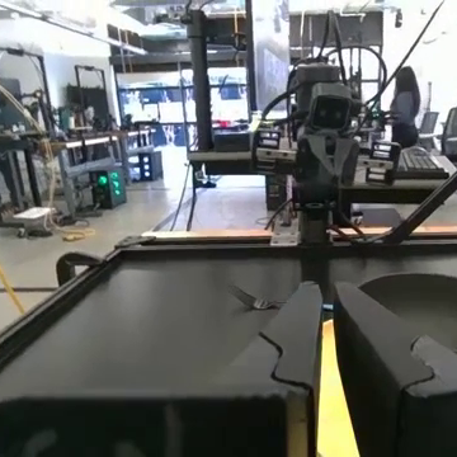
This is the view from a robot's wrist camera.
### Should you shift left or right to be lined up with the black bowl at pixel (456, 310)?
Right.

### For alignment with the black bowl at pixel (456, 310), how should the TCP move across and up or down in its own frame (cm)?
15.6 cm right, 16.0 cm down.

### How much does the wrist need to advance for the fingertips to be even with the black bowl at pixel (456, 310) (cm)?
26.6 cm.

